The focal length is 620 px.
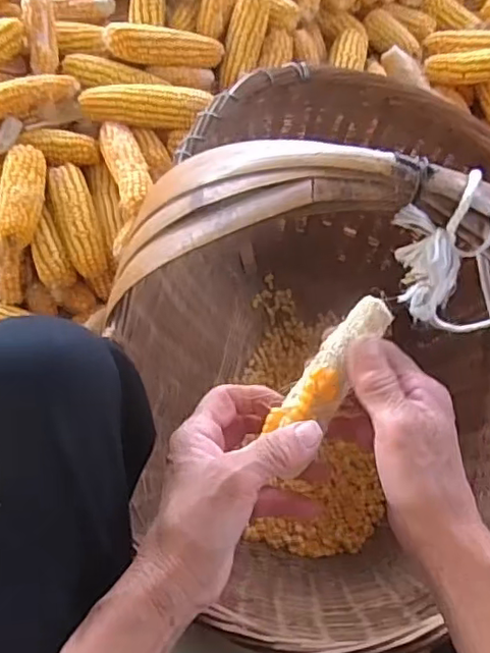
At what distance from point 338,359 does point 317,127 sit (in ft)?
1.430

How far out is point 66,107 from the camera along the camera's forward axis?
85.1 cm

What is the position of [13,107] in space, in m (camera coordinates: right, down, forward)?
(-0.304, -0.288, 0.816)

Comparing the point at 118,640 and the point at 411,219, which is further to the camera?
the point at 411,219

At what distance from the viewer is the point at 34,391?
0.305m

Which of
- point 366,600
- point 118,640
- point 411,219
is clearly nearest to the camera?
point 118,640

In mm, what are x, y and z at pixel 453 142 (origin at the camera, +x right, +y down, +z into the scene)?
(225, -199, 681)

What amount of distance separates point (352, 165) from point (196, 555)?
0.244 meters

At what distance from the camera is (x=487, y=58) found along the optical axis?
3.074 ft

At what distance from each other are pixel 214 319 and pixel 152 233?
0.282 m

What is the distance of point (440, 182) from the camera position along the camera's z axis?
38.4 centimetres

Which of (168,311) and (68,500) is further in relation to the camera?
(168,311)

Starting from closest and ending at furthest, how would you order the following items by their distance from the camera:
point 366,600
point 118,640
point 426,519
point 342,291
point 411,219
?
1. point 118,640
2. point 426,519
3. point 411,219
4. point 366,600
5. point 342,291

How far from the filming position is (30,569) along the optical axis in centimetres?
29.6

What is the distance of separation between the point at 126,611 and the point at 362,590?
0.370 meters

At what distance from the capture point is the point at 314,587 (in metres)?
0.605

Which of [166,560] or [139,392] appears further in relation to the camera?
[139,392]

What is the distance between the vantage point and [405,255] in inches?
15.59

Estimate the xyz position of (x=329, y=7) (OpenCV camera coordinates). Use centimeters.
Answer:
(12.8, -48.5, 95.8)

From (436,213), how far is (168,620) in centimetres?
27.9

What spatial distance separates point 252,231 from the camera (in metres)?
0.786

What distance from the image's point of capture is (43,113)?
2.746ft

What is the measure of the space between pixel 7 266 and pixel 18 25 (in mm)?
341
